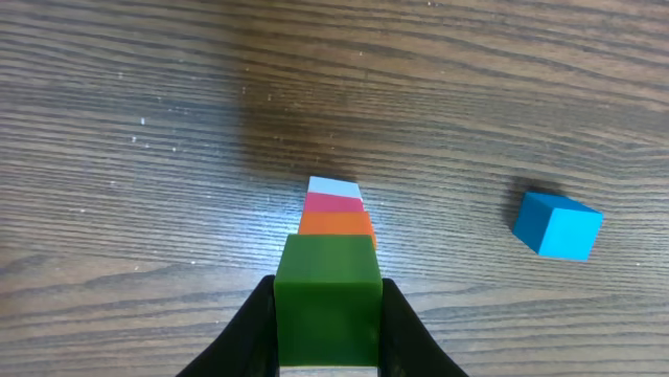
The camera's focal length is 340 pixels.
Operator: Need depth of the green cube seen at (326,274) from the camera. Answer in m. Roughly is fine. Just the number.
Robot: 0.08
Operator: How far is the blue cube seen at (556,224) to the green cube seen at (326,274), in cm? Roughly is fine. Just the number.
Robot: 14
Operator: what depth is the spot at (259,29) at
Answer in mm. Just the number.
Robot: 160
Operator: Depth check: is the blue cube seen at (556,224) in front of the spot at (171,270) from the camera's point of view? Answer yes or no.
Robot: Yes
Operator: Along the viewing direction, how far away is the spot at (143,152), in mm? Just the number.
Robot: 176
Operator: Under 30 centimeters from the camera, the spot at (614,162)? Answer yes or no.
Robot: Yes
